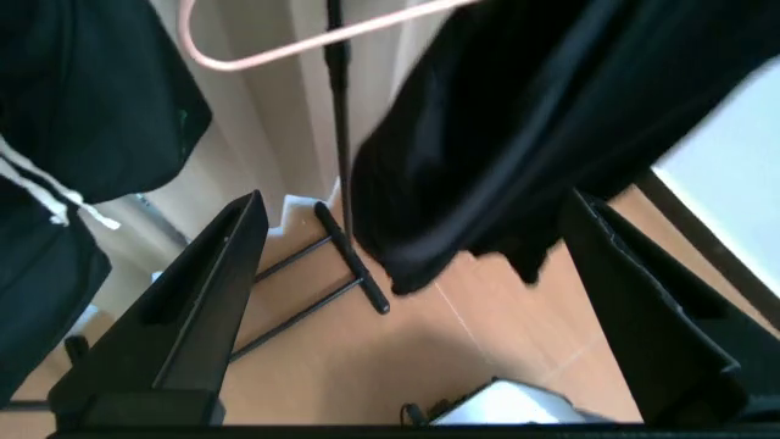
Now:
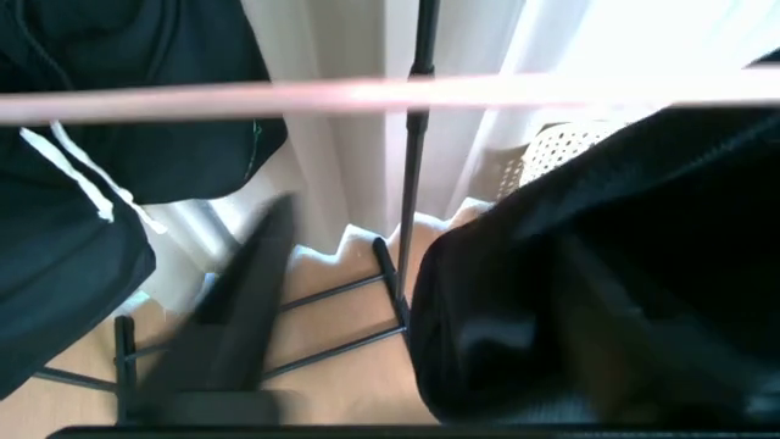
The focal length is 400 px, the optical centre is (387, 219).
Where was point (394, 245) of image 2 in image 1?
[335, 205]
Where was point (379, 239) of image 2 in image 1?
[320, 203]
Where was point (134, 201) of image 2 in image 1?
[85, 202]
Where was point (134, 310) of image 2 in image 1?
[85, 327]
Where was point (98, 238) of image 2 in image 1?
[52, 246]
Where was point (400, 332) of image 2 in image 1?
[357, 283]
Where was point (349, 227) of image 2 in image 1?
[287, 198]
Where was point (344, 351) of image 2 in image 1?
[309, 314]
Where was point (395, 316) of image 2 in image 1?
[350, 271]
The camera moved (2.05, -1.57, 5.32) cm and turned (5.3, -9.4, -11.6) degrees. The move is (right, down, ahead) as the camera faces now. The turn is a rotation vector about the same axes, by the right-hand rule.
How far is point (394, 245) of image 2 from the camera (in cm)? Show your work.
Same point in image 1: (335, 205)
Lens distortion: small
Without the rotation = (335, 205) rotated by (-5.3, 9.4, 11.6) degrees = (401, 238)
Shift in x = 401 − 394 = 7 px, too small to triangulate
Depth by eye ≈ 122.4 cm
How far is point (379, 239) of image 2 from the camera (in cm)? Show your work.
Same point in image 1: (320, 203)
Lens distortion: small
Without the rotation = (320, 203) rotated by (-5.3, 9.4, 11.6) degrees = (387, 233)
Shift in x = 387 − 379 = 8 px, too small to triangulate
Depth by eye ≈ 122.4 cm
